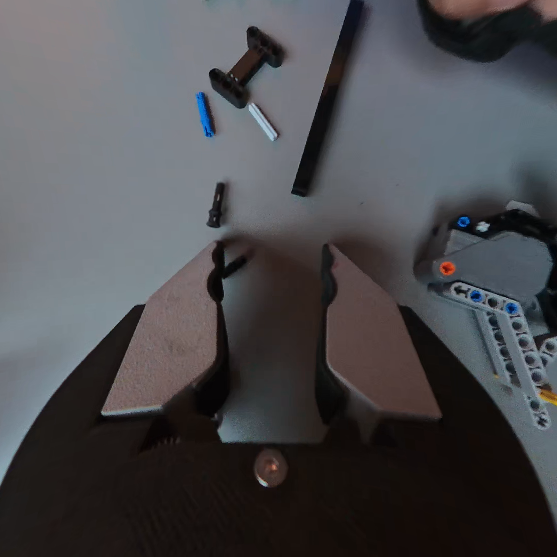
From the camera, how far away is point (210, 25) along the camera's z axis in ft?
0.515

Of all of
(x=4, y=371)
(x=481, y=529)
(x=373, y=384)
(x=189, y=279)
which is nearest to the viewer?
(x=481, y=529)

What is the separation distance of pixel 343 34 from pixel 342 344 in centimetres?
17.5

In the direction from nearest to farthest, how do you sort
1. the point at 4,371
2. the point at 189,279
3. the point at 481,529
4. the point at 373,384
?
the point at 481,529, the point at 373,384, the point at 189,279, the point at 4,371

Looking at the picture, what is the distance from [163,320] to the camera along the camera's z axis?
8.6cm

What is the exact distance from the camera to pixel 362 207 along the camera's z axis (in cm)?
16.0

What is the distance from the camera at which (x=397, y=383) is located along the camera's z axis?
69mm

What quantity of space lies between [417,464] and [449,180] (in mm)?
160

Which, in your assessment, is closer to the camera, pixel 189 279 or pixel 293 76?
pixel 189 279

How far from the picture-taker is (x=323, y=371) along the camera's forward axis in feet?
0.239

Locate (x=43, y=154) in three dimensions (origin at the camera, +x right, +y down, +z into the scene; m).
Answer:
(-0.128, -0.067, 0.149)

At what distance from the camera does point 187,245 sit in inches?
6.01

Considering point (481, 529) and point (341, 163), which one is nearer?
point (481, 529)

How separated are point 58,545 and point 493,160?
22.8 cm

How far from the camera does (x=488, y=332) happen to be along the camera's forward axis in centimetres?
14.9

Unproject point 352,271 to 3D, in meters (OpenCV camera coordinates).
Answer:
(0.028, -0.003, 0.109)

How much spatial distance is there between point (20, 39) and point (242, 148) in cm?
13.6

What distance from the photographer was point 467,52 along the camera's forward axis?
0.385 ft

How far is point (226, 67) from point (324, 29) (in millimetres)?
63

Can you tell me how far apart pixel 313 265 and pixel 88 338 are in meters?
0.127

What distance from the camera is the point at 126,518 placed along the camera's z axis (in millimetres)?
44

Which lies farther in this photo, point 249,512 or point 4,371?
point 4,371

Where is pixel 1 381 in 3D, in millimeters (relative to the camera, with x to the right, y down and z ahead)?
(-143, 53, 144)
